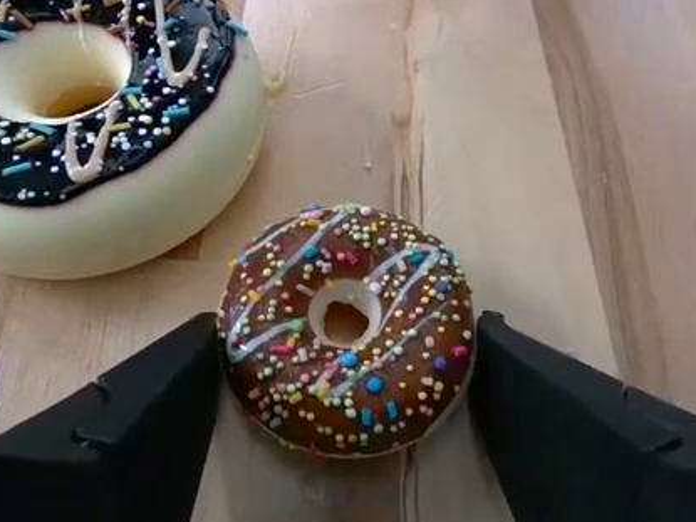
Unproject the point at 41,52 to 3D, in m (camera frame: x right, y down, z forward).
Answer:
(-0.067, -0.045, 0.112)

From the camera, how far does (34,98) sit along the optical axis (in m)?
0.111

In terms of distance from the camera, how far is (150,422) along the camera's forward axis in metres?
0.066

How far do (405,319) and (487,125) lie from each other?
0.071 meters

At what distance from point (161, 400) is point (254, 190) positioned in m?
0.069

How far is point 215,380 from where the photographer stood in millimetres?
98

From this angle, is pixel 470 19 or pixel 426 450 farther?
pixel 470 19

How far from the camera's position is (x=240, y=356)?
0.305 feet

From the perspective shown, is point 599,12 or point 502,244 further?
point 599,12

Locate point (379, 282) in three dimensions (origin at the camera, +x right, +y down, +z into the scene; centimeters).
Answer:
(0.5, 0.4, 9.9)

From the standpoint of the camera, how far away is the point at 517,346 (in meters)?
0.090

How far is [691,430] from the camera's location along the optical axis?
6.6 cm

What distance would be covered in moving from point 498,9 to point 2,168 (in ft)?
0.468

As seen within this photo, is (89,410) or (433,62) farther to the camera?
(433,62)

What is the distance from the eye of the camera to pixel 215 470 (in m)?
0.100

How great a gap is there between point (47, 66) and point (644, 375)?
140 millimetres

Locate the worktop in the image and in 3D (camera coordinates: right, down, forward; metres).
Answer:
(666, 145), at (0.080, -0.029, 0.143)

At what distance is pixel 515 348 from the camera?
0.293 ft
